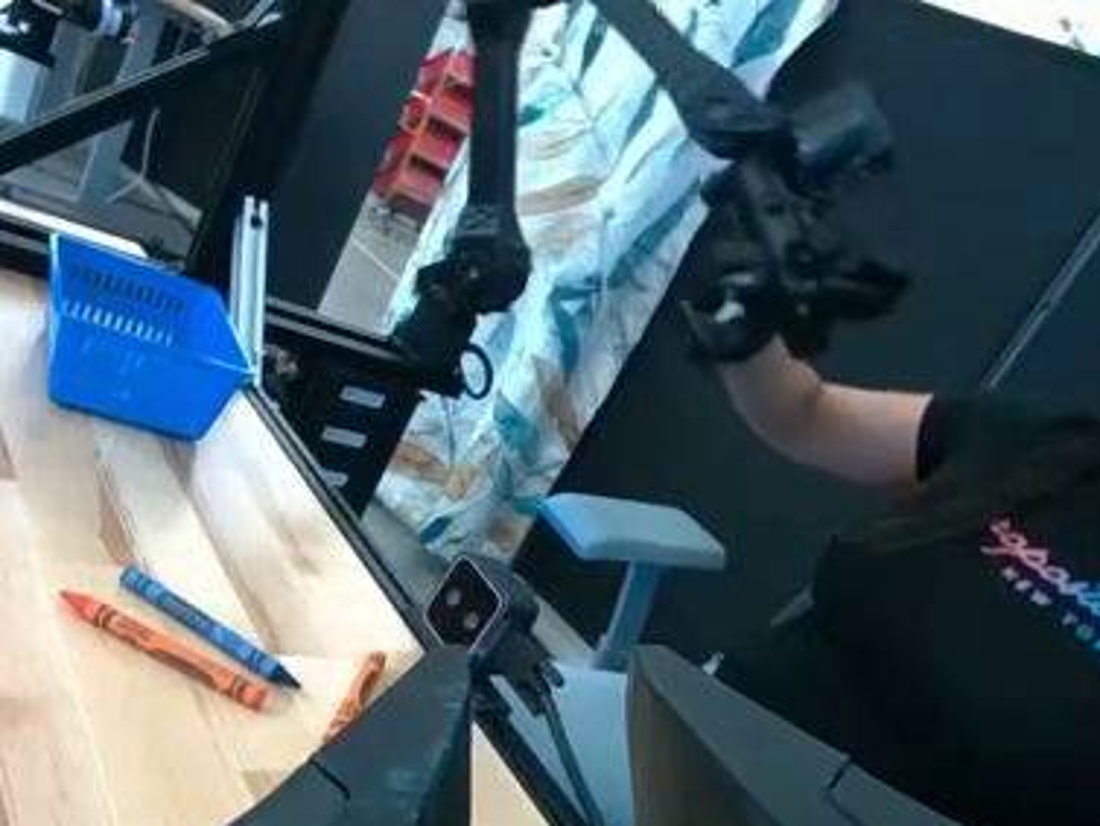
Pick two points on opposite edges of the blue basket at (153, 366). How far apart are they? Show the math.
Real size ~ 10.9 cm
Opposite edges: (48, 316), (248, 372)
Size in the image = sqrt((248 - 48)**2 + (372 - 316)**2) = 208 px
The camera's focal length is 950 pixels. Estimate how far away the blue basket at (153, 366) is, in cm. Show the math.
Distance = focal length * real size / size in the image = 950 * 10.9 / 208 = 49.8 cm
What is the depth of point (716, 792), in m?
0.077
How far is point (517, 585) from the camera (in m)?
0.484
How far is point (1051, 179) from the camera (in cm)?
153.3
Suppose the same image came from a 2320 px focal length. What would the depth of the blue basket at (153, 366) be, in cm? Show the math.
Distance = focal length * real size / size in the image = 2320 * 10.9 / 208 = 121.6 cm
